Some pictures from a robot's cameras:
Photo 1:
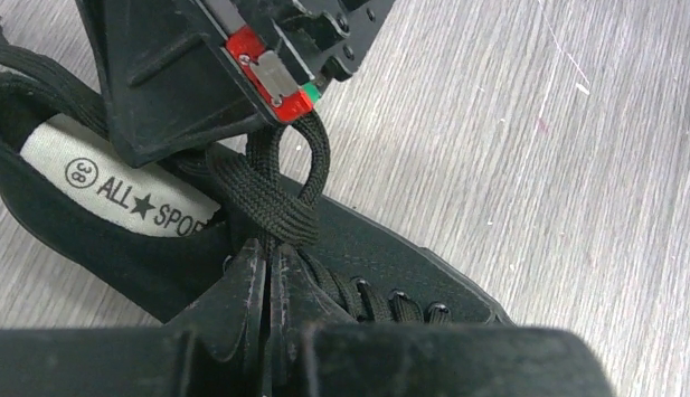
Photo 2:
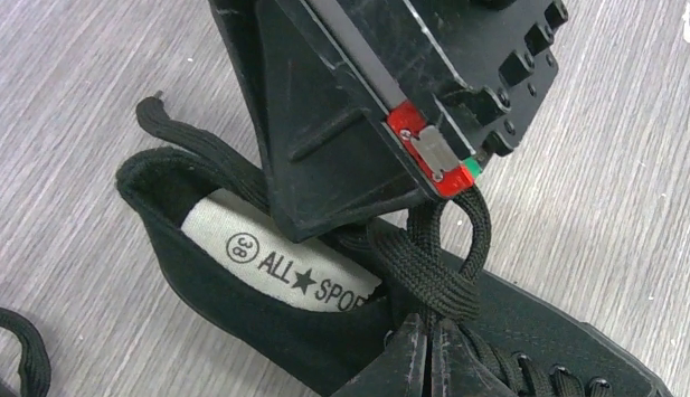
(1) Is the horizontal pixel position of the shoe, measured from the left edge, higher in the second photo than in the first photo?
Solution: yes
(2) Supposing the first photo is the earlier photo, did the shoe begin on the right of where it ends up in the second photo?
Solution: no
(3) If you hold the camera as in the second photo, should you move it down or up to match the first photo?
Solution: down
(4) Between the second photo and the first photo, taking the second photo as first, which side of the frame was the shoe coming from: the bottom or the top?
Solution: the bottom
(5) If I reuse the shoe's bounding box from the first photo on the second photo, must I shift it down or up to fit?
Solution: down
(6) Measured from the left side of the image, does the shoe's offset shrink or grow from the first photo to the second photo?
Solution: grow
